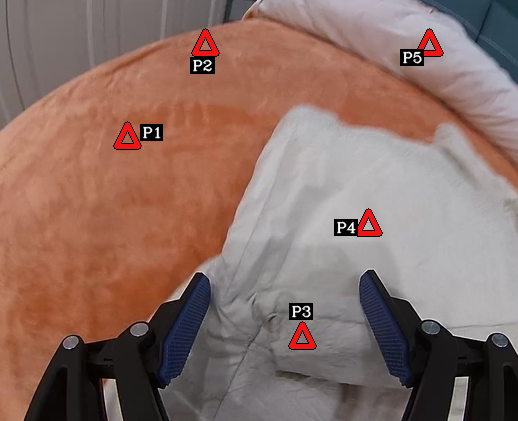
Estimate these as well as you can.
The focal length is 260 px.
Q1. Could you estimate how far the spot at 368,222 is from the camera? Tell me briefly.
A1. Maybe 14.2 cm.

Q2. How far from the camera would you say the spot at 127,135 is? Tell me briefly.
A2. Looks like 21.2 cm.

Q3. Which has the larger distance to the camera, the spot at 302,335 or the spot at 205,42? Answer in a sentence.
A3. The more distant is the spot at 205,42.

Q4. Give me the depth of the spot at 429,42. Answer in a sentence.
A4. I'd estimate 43.4 cm.

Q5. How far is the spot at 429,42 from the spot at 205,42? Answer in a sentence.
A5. They're about 52.8 cm apart.

